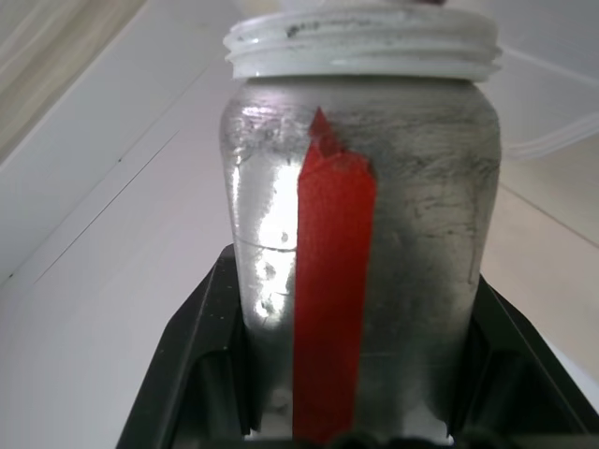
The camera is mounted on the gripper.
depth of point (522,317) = 0.07m
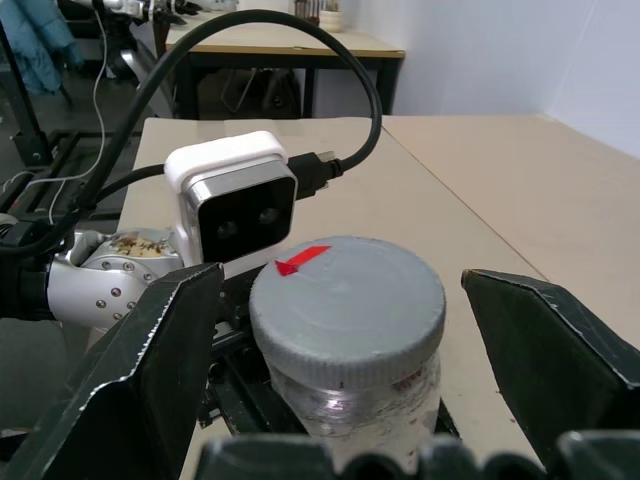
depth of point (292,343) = 0.08m
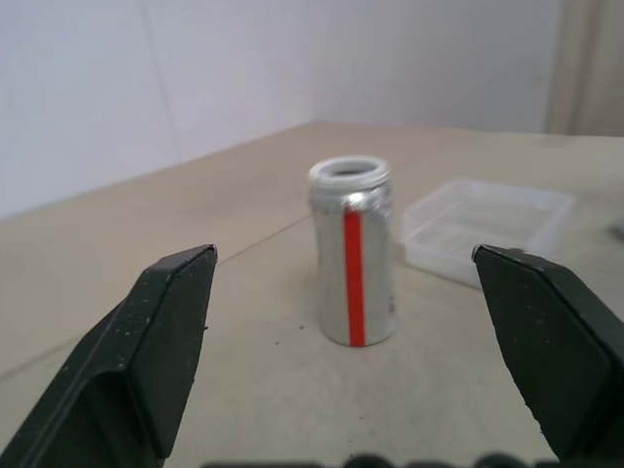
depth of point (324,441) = 0.19m
